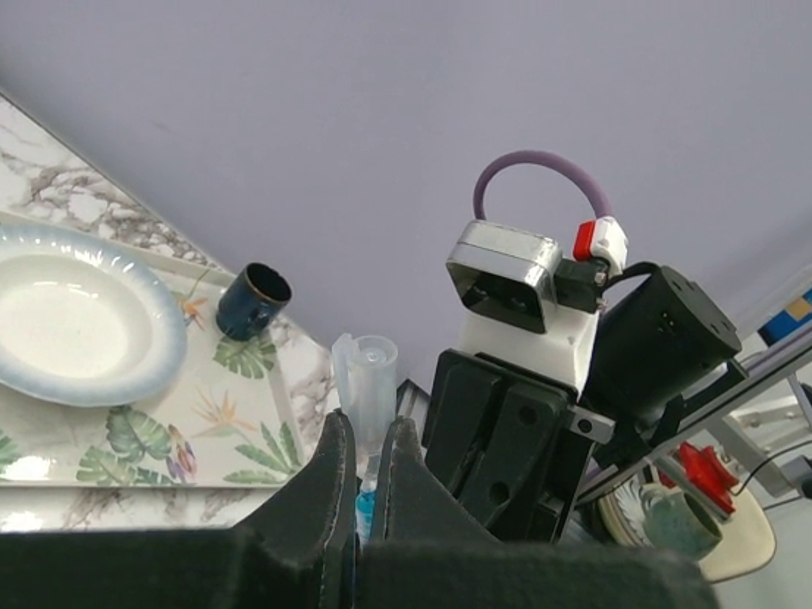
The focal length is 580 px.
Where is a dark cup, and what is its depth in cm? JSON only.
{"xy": [253, 300], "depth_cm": 64.9}
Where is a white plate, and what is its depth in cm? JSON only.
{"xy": [62, 323], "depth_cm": 53.1}
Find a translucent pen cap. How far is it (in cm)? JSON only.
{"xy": [366, 373], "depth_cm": 12.9}
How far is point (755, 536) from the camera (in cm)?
153.8
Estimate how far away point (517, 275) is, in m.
0.218
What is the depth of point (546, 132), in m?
0.680
